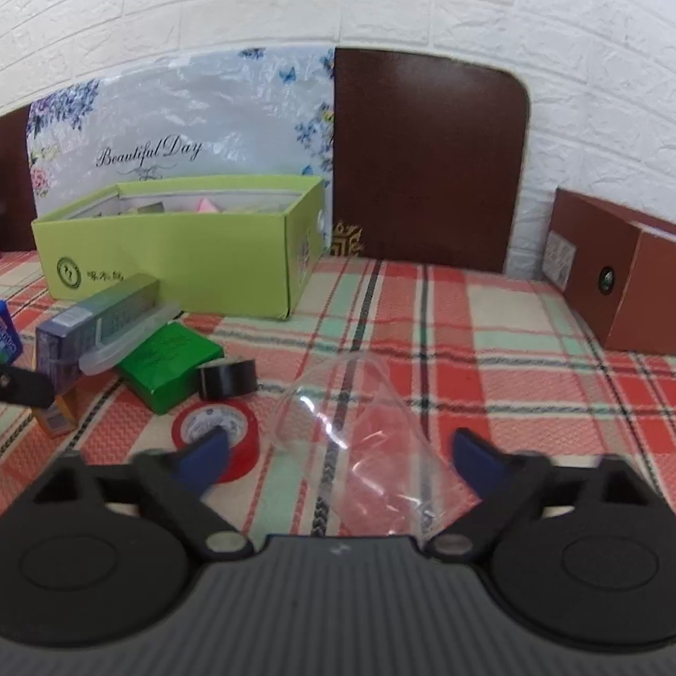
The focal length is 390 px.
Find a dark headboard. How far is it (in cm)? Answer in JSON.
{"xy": [426, 156], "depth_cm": 37.9}
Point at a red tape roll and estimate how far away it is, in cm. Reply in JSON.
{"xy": [244, 431], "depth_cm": 19.2}
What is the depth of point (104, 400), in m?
0.223
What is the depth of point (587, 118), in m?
0.338
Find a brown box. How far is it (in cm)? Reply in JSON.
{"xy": [650, 291], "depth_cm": 24.6}
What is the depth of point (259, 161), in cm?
40.4
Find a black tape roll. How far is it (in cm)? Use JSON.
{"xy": [229, 377], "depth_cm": 21.4}
